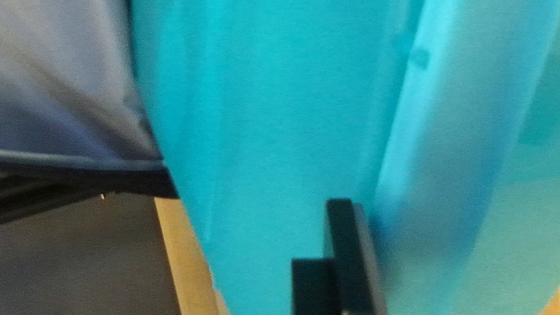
* **the surface at (47, 272) distance from lens (centimeters):** 72
* **farther item, the surface at (88, 221) vs the surface at (314, 276):** surface at (88, 221)
* **real distance the surface at (314, 276) to the surface at (172, 221) (centimeters):** 47
